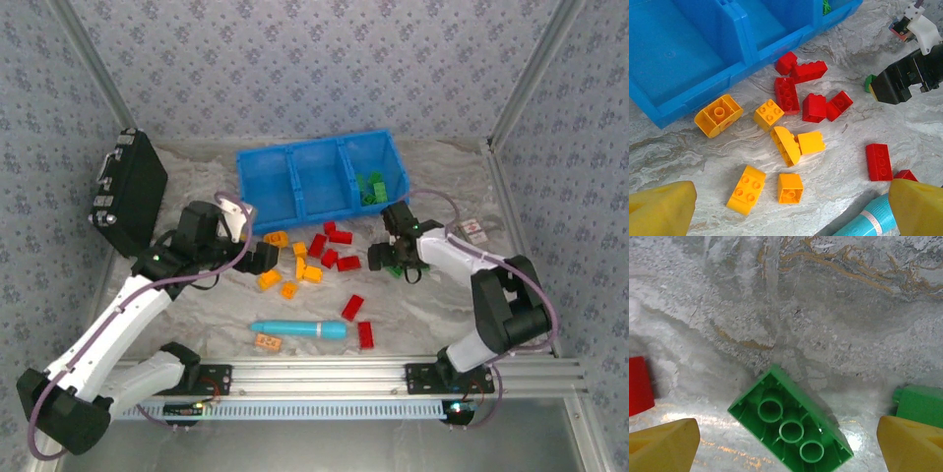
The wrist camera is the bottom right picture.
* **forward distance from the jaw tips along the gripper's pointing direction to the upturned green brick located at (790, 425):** 9 mm
